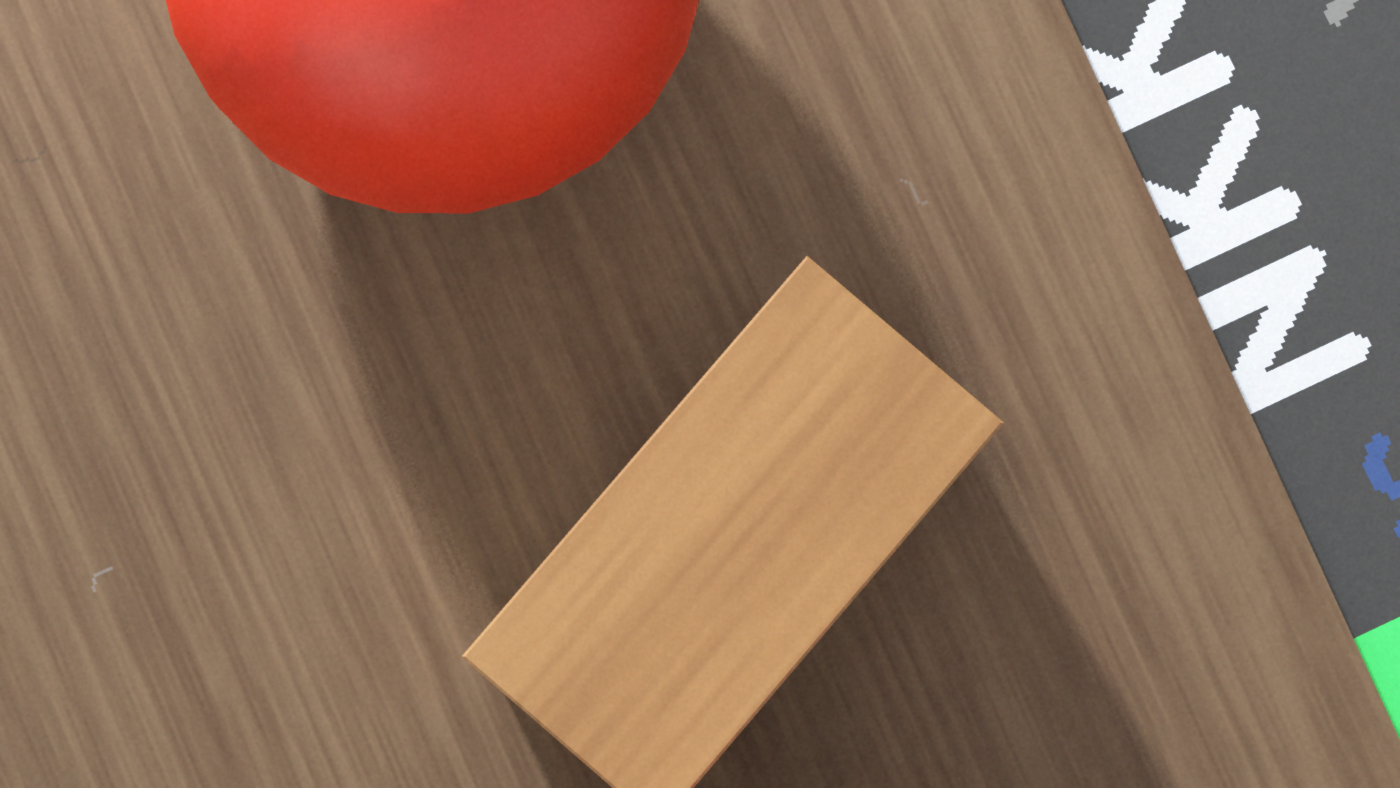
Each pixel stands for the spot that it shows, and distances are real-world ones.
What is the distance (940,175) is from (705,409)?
65 mm

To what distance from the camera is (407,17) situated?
343 millimetres

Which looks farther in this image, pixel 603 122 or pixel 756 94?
pixel 756 94

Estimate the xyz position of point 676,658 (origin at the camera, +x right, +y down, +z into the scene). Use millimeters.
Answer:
(-3, 30, 350)

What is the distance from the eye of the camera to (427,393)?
39.8 cm

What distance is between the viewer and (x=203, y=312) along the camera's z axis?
39.9cm

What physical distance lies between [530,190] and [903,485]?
5.9 cm

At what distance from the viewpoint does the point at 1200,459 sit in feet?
1.303

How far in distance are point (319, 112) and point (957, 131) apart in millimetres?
92

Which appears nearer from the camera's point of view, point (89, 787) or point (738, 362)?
point (738, 362)

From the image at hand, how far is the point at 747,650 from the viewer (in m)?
0.350

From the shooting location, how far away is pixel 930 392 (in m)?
0.353

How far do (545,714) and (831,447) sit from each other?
45mm

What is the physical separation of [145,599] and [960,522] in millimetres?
106

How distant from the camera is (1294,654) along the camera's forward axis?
0.395 m

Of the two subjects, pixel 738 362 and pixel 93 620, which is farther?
pixel 93 620

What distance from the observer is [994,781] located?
393mm

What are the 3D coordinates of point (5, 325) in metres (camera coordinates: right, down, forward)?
(-0.091, -0.009, 0.399)

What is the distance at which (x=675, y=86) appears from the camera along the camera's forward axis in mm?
402

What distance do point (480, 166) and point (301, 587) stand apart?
6.9 centimetres

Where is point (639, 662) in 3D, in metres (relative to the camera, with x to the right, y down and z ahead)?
(-0.007, 0.031, 0.350)
